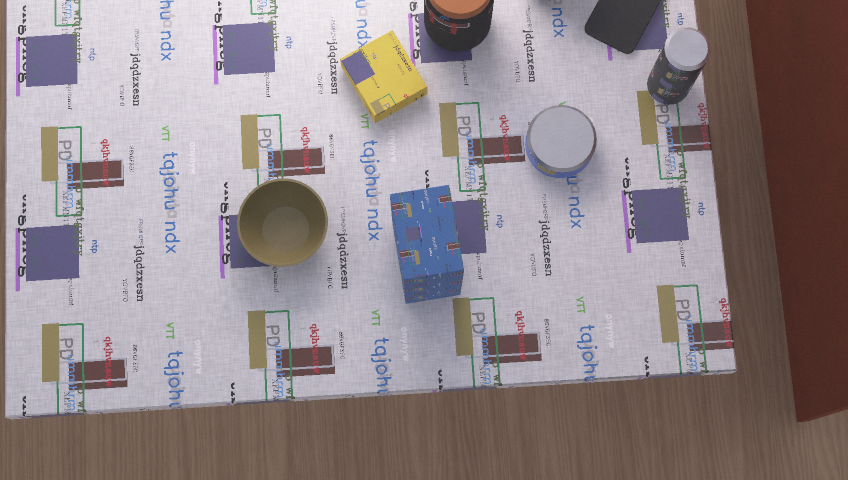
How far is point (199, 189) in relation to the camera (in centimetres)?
166.8

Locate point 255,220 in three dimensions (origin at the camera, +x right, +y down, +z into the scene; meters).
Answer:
(-0.204, -0.024, 1.647)

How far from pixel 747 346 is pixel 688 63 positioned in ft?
3.354

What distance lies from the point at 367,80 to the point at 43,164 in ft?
1.351

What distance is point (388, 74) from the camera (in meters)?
1.670

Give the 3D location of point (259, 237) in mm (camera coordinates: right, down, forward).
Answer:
(-199, -3, 1647)

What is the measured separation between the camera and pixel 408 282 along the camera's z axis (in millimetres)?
1505

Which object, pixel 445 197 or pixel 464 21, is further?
pixel 464 21

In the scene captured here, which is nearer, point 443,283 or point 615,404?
point 443,283

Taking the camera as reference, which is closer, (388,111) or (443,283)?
(443,283)

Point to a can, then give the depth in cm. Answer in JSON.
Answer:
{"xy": [678, 65], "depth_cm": 156.4}

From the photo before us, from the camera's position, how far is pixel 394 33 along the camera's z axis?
1.682 meters

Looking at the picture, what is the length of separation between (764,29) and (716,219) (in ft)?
3.076

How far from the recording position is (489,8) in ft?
5.295

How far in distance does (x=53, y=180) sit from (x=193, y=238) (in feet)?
0.620

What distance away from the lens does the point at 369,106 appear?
5.449 feet

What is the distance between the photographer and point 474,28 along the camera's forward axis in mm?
1635

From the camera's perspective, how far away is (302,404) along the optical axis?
243.9 cm
